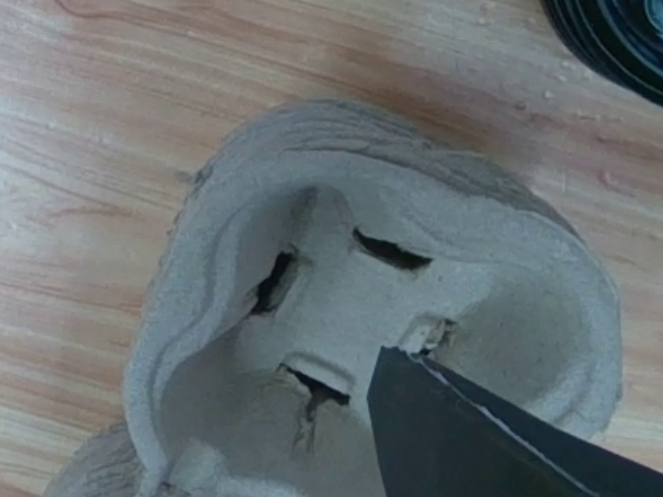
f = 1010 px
(1) The spot at pixel (522, 242) is how far from the camera? In cm, please.
Solution: 23.8 cm
(2) Tell me the distance from the viewpoint to the spot at pixel (649, 306). In cm, please.
Solution: 36.0 cm
(3) How far away does the spot at pixel (35, 494) sit from the point where this was shot? In cm, please.
Solution: 36.7 cm
